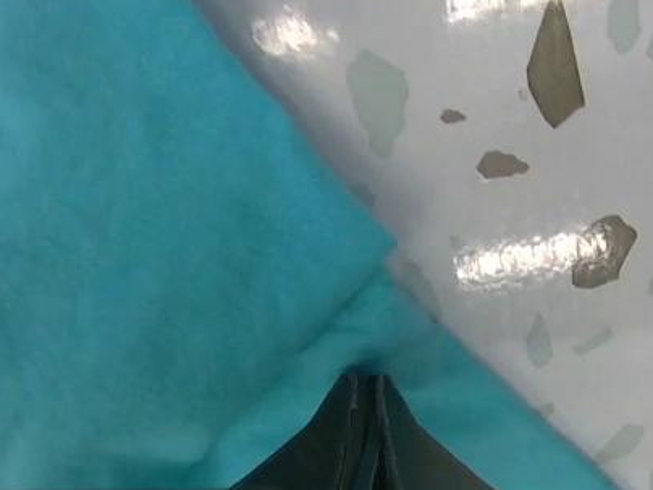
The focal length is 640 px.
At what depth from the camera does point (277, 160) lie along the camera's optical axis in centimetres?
13.3

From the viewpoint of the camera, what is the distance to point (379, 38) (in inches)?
5.41

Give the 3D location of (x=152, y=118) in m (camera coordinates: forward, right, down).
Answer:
(0.129, -0.034, -0.024)

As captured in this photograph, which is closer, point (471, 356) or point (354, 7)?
point (354, 7)

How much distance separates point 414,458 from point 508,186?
7.8 cm

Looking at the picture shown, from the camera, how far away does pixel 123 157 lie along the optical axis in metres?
0.130

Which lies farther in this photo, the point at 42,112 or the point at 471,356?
the point at 471,356

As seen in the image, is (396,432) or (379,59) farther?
(379,59)

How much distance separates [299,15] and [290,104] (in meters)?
0.018

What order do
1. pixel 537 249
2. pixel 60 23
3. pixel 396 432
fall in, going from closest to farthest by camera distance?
1. pixel 396 432
2. pixel 60 23
3. pixel 537 249

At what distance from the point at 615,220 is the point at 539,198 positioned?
0.064 ft

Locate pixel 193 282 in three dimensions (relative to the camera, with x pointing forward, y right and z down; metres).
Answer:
(0.135, -0.028, 0.008)

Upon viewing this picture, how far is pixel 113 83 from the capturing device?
128mm

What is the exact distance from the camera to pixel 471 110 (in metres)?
0.141

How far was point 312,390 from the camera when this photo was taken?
0.493 feet

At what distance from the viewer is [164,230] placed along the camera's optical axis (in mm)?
133

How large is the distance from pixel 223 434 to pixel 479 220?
0.259 ft

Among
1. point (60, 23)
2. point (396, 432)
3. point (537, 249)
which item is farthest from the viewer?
point (537, 249)

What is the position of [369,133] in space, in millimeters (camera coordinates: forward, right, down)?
(144, 10, -25)

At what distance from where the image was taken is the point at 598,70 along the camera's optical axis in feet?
0.447

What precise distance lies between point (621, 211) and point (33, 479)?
14.6 centimetres

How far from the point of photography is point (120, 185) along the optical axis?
0.429 ft
